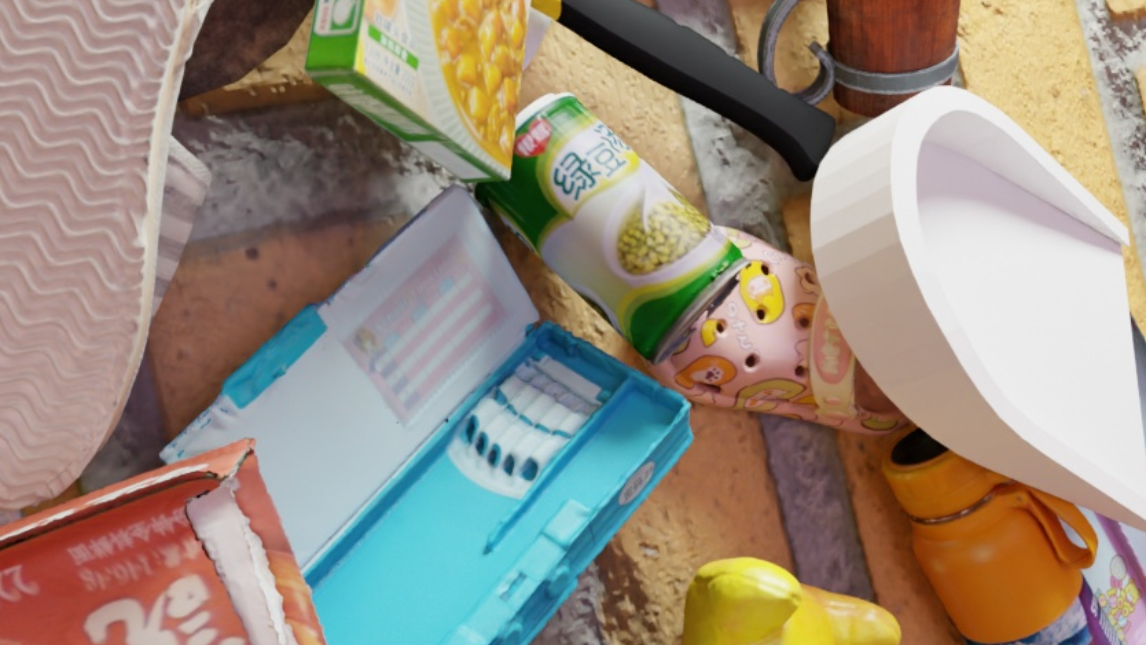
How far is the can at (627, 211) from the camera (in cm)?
58.3
